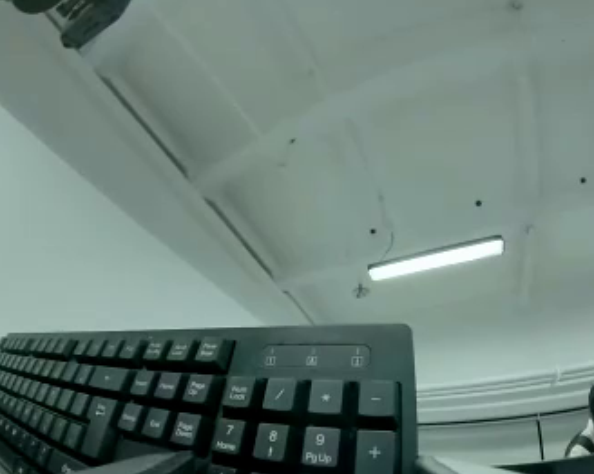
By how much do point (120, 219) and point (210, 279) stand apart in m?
1.046

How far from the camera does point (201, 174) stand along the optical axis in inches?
102.01

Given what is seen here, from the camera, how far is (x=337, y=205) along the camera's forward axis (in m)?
2.791

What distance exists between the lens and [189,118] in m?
2.455

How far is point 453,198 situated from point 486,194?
1.028 feet

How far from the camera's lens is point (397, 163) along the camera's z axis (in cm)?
240.5

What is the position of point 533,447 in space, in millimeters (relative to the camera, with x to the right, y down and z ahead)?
(2587, 2021, 1732)

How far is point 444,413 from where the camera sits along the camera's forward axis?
2.354 metres

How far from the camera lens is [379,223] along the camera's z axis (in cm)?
281.8

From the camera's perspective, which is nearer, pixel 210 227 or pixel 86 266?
pixel 86 266

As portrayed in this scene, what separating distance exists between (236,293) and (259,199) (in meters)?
1.006

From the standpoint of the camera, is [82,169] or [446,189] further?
[446,189]

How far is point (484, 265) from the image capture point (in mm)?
2722

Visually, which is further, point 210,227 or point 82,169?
point 210,227

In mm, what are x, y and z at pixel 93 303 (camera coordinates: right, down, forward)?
(-1190, 312, 1353)

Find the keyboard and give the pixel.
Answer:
[283,460]

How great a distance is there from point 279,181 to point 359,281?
1552 millimetres

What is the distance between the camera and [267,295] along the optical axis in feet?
10.614
